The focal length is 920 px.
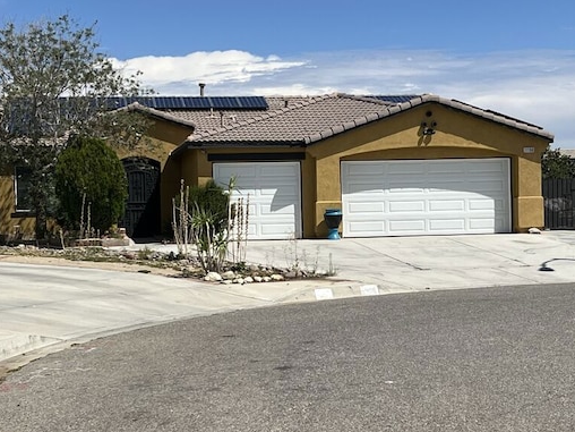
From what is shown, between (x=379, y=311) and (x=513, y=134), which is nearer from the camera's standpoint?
(x=379, y=311)

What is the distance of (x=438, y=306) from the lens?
1408 cm

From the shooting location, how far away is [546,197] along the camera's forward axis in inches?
1189

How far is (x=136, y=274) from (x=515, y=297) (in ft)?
24.6

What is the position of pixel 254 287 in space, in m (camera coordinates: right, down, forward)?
(-0.63, 1.35, 17.31)

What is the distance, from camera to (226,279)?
18.1 meters

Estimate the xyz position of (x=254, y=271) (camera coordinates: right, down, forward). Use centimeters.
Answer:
(-70, 116, 1917)

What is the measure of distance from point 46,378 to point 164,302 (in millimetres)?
6323

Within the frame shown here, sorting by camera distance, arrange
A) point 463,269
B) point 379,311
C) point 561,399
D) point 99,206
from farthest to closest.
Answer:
point 99,206
point 463,269
point 379,311
point 561,399

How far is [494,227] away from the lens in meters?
28.2

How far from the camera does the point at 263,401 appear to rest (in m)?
7.71

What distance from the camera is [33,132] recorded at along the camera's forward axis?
25.6 meters

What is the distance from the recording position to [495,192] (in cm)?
2839

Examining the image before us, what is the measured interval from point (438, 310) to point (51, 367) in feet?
19.9

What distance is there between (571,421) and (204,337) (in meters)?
5.91

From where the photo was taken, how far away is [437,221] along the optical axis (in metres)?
27.9

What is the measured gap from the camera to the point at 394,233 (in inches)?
1097

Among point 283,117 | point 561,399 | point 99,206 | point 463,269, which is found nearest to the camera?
point 561,399

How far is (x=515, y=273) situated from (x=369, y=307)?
6.68m

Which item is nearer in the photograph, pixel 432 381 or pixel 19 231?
pixel 432 381

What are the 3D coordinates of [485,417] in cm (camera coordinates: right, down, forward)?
(149, 152, 692)

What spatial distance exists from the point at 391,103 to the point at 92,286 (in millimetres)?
19145

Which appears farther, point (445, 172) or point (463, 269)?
point (445, 172)
